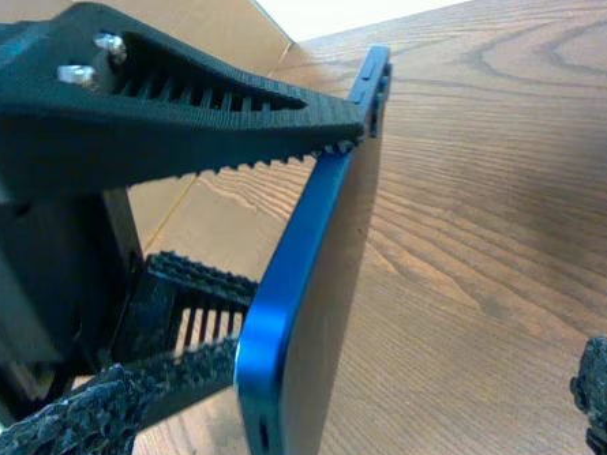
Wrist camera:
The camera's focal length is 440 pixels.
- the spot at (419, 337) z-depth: 33 centimetres
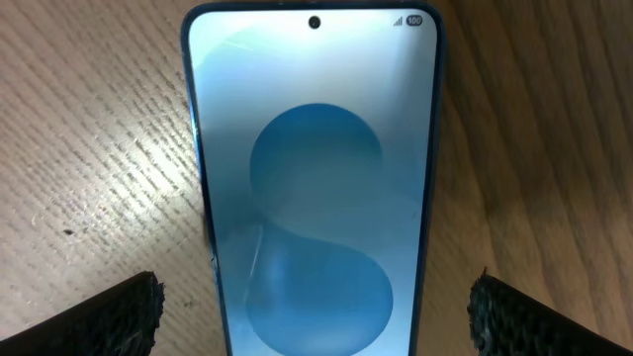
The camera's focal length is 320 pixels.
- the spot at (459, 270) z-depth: 13 centimetres
